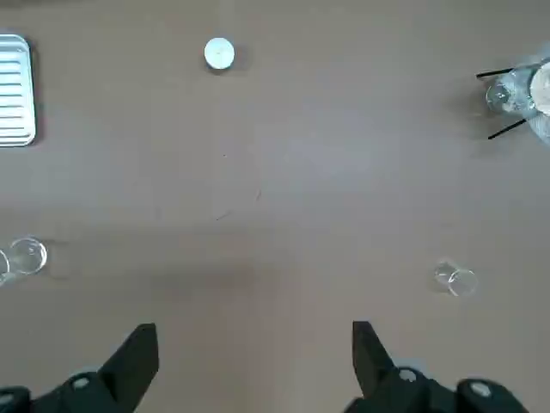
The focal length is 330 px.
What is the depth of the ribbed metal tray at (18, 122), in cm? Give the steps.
True size ≈ 19.5 cm
Edges: (18, 36), (18, 145)
Size in pixels = 145 - 36 = 109 px
Depth = focal length · true size / size in pixels = 330 · 19.5 / 109 = 59.0 cm
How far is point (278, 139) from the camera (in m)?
0.621
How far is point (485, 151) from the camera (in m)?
0.623
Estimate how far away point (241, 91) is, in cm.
61.4
